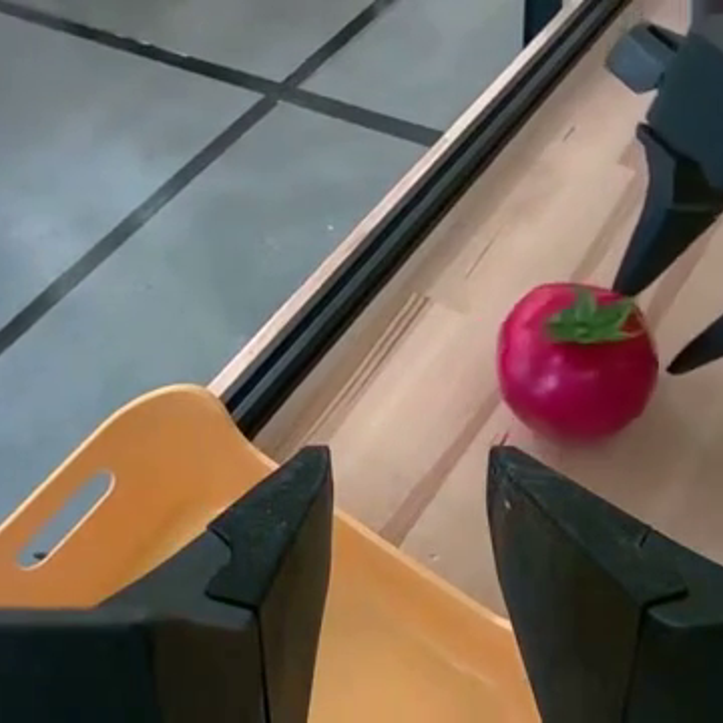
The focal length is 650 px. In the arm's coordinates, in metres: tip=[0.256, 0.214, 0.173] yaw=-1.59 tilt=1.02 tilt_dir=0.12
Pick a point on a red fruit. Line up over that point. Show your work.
Red fruit: pixel (575, 348)
Spot straight below the gripper: (488, 692)
Gap right in the picture: about 0.052 m
Gap up in the picture: about 0.112 m
Picture right, in the arm's axes = (cos(yaw), sin(yaw)) = (cos(-1.59), sin(-1.59)) = (-0.019, -1.000)
Picture up, in the arm's axes = (-sin(yaw), cos(yaw)) = (1.000, -0.019)
Move = gap right * picture right + gap up * picture up = 0.052 * (-0.019, -1.000) + 0.112 * (1.000, -0.019) = (0.111, -0.054) m
Target = tip + move = (0.256, 0.214) + (0.111, -0.054) = (0.367, 0.160) m
Length of the move = sqrt(0.111^2 + (-0.054)^2) = 0.123 m
Lined up already (within 0.02 m)? 0.123 >= 0.02, so no
